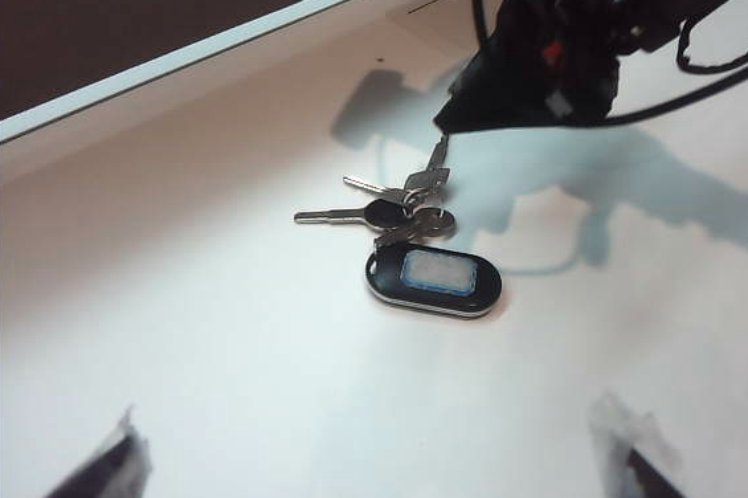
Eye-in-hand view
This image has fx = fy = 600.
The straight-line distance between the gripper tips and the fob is 8.0 inches.
